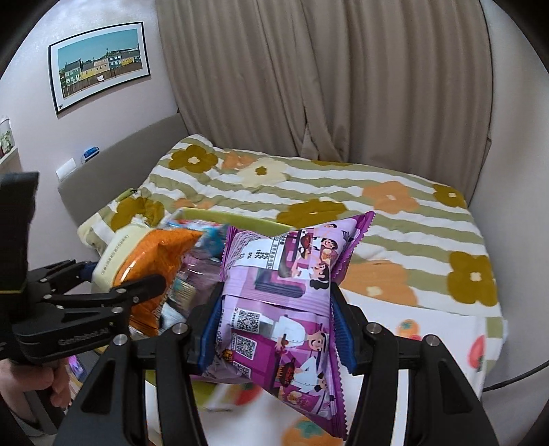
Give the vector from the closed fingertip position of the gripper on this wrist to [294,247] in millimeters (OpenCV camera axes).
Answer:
(10, -30, -16)

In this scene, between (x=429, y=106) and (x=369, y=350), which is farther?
(x=429, y=106)

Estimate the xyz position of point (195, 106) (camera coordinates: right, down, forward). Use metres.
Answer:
(-0.611, -0.979, 1.318)

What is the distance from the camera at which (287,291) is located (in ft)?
0.32

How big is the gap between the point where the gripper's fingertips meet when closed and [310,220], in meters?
0.72

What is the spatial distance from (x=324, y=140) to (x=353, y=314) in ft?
4.18

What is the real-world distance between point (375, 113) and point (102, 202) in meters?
1.65

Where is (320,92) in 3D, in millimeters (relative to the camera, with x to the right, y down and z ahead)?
(260, -810, 983)

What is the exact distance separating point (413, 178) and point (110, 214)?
5.365 ft

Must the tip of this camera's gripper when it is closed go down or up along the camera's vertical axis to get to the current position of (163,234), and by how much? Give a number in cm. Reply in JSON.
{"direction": "up", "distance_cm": 3.7}

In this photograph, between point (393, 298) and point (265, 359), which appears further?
point (393, 298)

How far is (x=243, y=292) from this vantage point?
0.10m

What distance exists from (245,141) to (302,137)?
460mm

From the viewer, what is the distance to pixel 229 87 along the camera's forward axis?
1.18m

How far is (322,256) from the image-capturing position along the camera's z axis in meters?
0.11

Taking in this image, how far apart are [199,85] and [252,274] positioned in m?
1.62

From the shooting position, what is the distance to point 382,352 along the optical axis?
0.198 ft

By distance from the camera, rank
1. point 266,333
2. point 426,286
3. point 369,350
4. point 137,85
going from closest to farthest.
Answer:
point 369,350, point 266,333, point 426,286, point 137,85

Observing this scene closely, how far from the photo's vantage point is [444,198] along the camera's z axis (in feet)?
2.79

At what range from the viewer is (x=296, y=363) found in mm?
84

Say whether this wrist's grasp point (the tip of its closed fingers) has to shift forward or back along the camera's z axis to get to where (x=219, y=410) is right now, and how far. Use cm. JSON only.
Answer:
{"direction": "forward", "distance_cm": 11.1}

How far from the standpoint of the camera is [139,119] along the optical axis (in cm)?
107.6

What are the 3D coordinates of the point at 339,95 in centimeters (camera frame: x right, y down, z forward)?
(36.8, -79.2, 96.7)

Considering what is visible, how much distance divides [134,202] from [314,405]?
3.666ft

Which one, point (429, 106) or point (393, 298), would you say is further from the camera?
point (429, 106)

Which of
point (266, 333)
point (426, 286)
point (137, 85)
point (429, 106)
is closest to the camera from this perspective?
point (266, 333)

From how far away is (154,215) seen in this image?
0.90 metres
